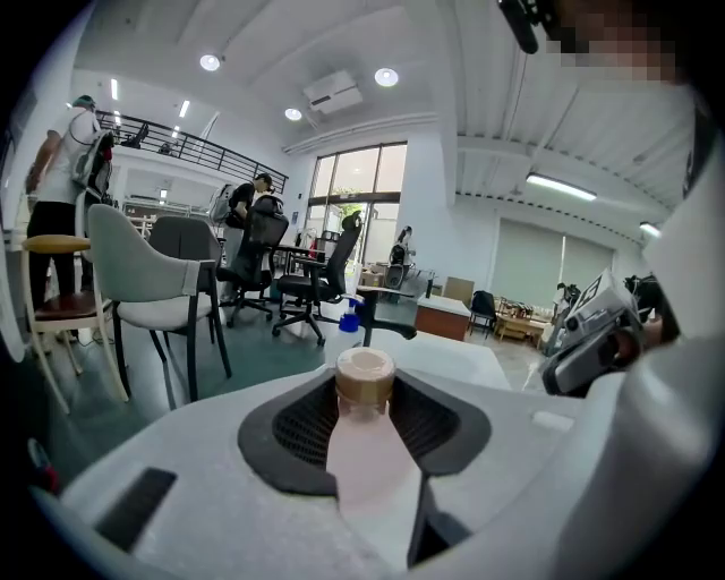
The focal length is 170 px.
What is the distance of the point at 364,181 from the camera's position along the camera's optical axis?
15.882ft

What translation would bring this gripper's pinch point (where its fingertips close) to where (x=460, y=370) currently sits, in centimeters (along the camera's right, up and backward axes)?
(25.0, -17.4, -28.2)

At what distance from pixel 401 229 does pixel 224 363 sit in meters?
4.192

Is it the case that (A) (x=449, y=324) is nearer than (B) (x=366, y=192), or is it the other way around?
(A) (x=449, y=324)

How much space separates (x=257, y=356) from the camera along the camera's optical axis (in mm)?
1017

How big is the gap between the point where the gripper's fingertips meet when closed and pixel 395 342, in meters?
0.425

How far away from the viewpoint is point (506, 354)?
2.046 metres

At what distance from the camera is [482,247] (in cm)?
335.4

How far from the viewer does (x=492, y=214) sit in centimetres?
317.5

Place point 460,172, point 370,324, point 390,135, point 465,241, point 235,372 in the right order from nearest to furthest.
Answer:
point 370,324
point 235,372
point 460,172
point 465,241
point 390,135

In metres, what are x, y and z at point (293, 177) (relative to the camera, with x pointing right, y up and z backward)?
(-2.678, 4.193, -5.668)

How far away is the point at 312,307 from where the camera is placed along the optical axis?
1552 mm

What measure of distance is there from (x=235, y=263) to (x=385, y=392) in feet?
5.331

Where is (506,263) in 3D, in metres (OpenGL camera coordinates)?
(3.231, 0.510, -3.177)

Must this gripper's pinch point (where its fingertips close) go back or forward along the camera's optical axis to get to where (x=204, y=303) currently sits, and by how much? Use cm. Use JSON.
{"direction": "forward", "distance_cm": 45.3}

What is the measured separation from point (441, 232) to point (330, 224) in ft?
11.678

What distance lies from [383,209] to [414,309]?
309.3 cm

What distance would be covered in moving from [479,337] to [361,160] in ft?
19.219

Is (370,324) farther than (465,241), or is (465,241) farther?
(465,241)

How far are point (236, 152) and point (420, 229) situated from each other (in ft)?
19.722

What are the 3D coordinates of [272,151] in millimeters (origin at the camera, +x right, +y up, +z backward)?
(-3283, 4867, -4777)

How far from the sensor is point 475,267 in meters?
3.448

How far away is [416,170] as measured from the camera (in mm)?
3783

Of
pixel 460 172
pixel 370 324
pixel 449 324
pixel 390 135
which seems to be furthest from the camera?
pixel 390 135

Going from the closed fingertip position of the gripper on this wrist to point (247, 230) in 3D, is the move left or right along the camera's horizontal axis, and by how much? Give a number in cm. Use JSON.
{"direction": "left", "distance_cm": 92.1}

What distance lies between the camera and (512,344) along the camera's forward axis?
7.845ft

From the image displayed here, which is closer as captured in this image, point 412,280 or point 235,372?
point 235,372
